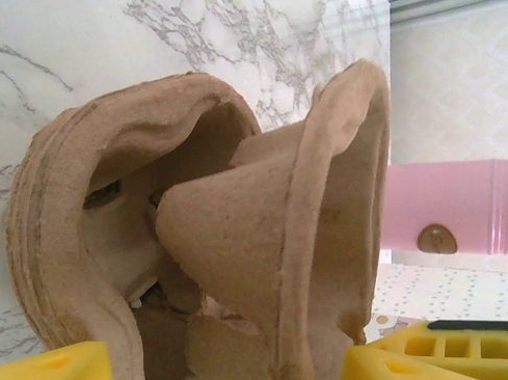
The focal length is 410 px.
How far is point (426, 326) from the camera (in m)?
0.15
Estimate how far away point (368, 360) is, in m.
0.08
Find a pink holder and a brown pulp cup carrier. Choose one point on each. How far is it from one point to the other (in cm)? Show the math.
Pink holder: pixel (446, 208), depth ~ 42.3 cm
Brown pulp cup carrier: pixel (265, 219), depth ~ 7.3 cm
Offset in the image plane ~ 22.7 cm
Depth offset = 42.3 - 7.3 = 35.0 cm
Total distance = sqrt(offset in the image plane**2 + depth offset**2) = sqrt(22.7**2 + 35.0**2) = 41.7 cm
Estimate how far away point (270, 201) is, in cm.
7.4
